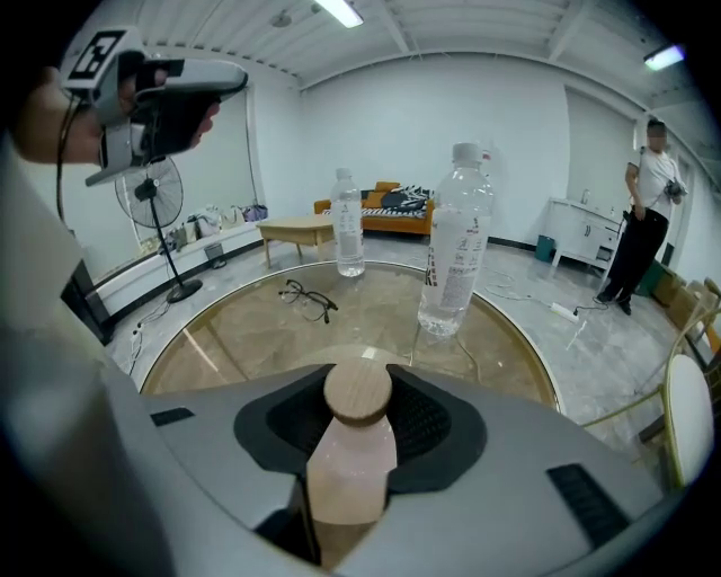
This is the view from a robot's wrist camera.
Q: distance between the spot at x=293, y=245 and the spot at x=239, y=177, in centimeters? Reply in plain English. 143 centimeters or so.
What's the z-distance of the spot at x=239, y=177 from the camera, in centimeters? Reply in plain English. I'd estimate 205 centimeters.
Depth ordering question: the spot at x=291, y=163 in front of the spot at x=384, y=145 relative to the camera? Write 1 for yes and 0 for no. 0
